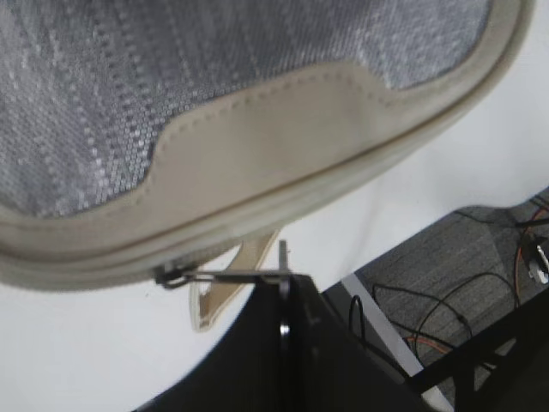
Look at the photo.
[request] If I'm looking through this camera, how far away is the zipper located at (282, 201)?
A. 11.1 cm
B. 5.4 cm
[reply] A
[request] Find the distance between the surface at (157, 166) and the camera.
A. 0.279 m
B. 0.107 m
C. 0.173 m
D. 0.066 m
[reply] B
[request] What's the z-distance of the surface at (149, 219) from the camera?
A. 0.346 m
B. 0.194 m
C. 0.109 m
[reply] C
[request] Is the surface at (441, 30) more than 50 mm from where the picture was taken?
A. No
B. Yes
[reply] B
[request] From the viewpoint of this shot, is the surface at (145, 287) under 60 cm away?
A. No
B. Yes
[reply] B
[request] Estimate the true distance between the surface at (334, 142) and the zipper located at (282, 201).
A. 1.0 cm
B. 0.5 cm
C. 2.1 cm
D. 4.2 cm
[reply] C
